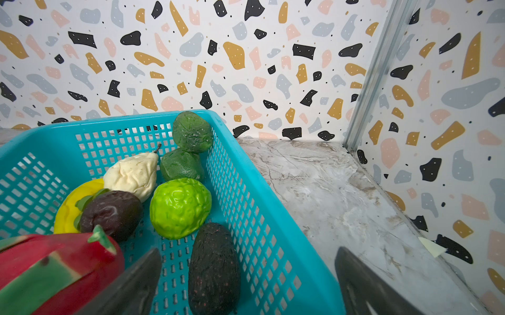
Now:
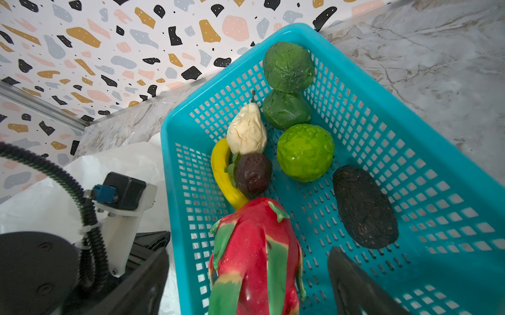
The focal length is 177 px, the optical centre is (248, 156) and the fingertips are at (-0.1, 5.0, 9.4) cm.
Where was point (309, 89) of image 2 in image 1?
[209, 160]
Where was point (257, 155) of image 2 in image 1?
[129, 194]
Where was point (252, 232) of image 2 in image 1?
[38, 249]
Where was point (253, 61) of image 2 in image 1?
[167, 119]
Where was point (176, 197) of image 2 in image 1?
out of view
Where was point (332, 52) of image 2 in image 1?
[229, 138]
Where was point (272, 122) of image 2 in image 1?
[165, 175]
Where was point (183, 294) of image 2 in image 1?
out of view
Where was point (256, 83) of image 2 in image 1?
[165, 138]
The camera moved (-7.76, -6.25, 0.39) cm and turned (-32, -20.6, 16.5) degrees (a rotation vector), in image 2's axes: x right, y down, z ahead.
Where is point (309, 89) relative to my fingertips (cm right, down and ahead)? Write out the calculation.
In image 1: (209, 160)
Lens distortion: small
Corrected for the turn = (209, 160) rotated by (32, 20.6, -16.5) degrees = (260, 55)
Parallax in x = 260 - 309 = -49 px
Pixels from centre = 260 - 248 = 12 px
Depth = (focal length × move right - pixels from centre × move ahead) / parallax = (177 × (-7.76) - 12 × 0.39) / (-49) = (-1373.52 - 4.68) / (-49) = -1378.2 / (-49) = 28.1 cm
Right of the camera ≈ 9.7 cm
Down from the camera ≈ -9.9 cm
Offset = (right, down, depth) - fingertips = (9.7, -9.9, 28.1) - (-0.1, 5.0, 9.4) = (9.8, -14.9, 18.7) cm
Is that point where the fingertips would close? no
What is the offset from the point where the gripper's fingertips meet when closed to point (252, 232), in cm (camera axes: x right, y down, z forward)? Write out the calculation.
In image 1: (38, 249)
Lens distortion: small
Corrected for the turn = (38, 249) rotated by (32, 20.6, -16.5) degrees = (175, 164)
Parallax in x = 175 - 252 = -77 px
Pixels from centre = 175 - 248 = -73 px
Depth = (focal length × move right - pixels from centre × move ahead) / parallax = (177 × (-7.76) - (-73) × 0.39) / (-77) = (-1373.52 - (-28.47)) / (-77) = -1345.05 / (-77) = 17.5 cm
Right of the camera ≈ 0.4 cm
Down from the camera ≈ 7.0 cm
Offset = (right, down, depth) - fingertips = (0.4, 7.0, 17.5) - (-0.1, 5.0, 9.4) = (0.5, 2.0, 8.1) cm
Is that point where the fingertips would close? no
